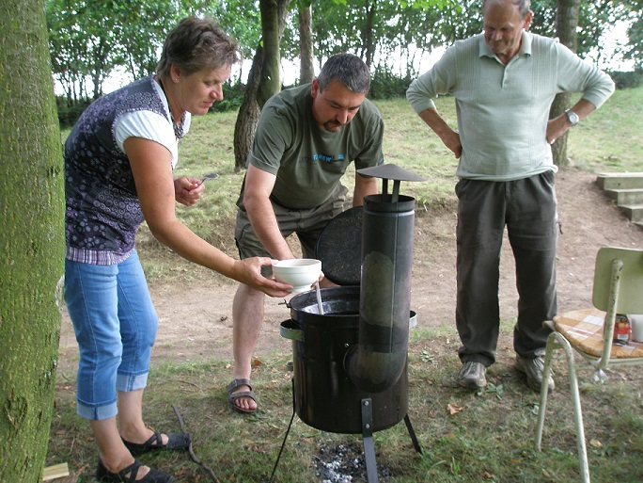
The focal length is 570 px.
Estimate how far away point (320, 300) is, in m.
2.30
